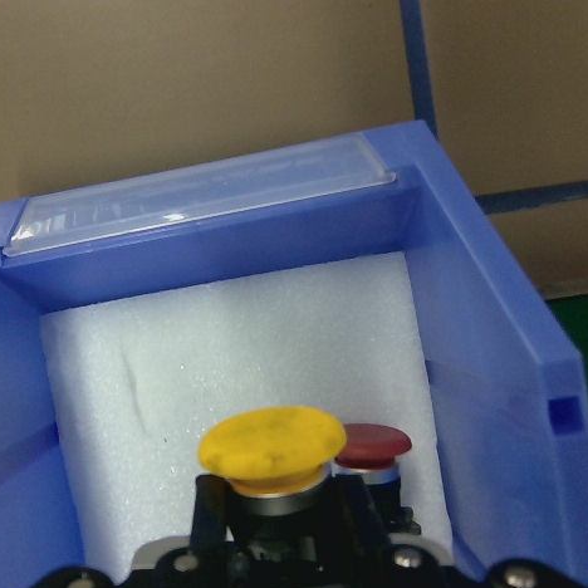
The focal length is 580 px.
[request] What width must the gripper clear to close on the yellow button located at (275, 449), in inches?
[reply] 1.5 in
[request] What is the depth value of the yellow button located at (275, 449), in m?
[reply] 0.149 m
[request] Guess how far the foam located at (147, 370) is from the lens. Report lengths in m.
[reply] 0.275 m
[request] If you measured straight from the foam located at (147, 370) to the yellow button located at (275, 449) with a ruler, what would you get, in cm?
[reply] 13.6 cm
